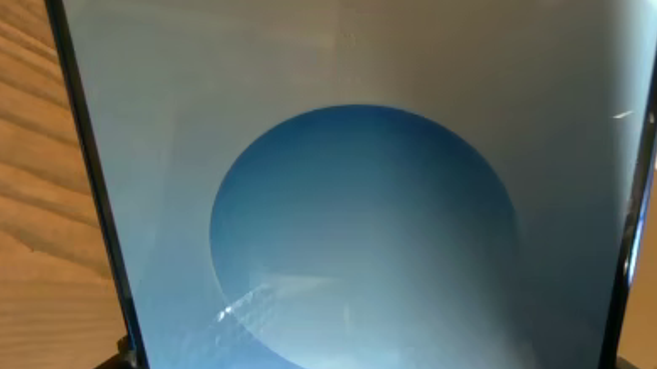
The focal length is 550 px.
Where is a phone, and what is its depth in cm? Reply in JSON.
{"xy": [368, 63], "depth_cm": 6.8}
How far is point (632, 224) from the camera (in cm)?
7.2
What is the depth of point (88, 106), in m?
0.07
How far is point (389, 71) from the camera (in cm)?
6.8
